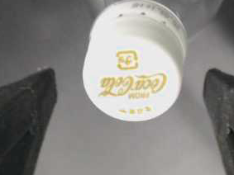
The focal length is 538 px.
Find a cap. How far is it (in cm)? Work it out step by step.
Pixel: (135, 71)
Edge pixels: (86, 53), (182, 66)
Apparent size = √((182 − 86)² + (66 − 53)²) = 97 px
Physical size ≈ 3.0 cm
Depth = focal length × physical size ÷ apparent size = 538 × 3.0 ÷ 97 = 16.6 cm
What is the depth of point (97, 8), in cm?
22.2
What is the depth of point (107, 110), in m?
0.172
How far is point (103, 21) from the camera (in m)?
0.175
